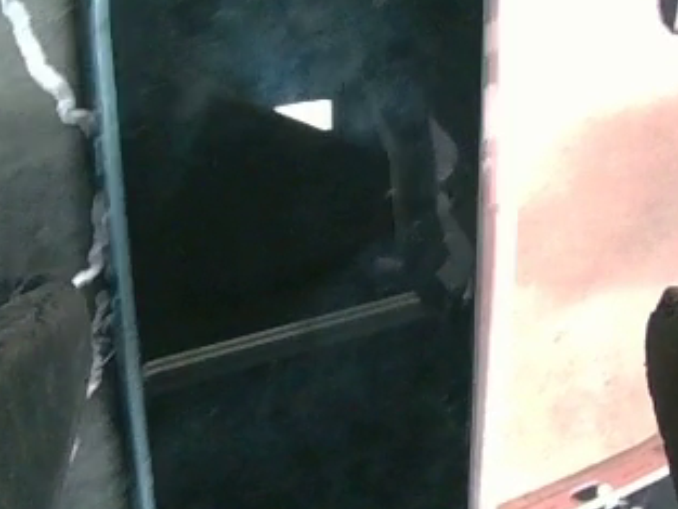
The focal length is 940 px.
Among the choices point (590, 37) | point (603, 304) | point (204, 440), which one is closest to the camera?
point (204, 440)

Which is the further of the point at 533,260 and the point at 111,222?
the point at 533,260

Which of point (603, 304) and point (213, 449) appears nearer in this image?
point (213, 449)

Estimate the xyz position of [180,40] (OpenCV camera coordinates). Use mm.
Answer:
(-24, -32, 140)

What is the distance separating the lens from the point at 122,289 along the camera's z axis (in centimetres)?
14.9

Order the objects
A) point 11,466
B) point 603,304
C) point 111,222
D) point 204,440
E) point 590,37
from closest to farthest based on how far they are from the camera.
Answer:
point 11,466 → point 111,222 → point 204,440 → point 590,37 → point 603,304

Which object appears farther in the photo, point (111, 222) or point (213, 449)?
point (213, 449)

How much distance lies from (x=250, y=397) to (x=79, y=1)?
7.4cm

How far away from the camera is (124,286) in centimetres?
14.9

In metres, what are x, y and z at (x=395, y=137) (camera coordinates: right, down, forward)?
(0.010, -0.021, 0.167)

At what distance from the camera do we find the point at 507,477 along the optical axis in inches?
8.59

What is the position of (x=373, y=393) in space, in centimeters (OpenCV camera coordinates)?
(0.7, 2.7, 18.6)

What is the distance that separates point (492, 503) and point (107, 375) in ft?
0.324

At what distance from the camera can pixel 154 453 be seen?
164mm

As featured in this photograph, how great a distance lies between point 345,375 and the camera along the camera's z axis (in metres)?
0.181

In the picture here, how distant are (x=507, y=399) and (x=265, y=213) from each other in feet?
0.265

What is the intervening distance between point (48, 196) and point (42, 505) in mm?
46

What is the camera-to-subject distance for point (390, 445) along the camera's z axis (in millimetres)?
192

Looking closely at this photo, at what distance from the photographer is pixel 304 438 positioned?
0.593ft

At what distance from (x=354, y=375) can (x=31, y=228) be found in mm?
67

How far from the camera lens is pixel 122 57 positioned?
13.7 centimetres

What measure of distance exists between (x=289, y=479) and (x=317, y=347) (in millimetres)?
27

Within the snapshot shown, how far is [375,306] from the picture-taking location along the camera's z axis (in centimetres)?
17.8
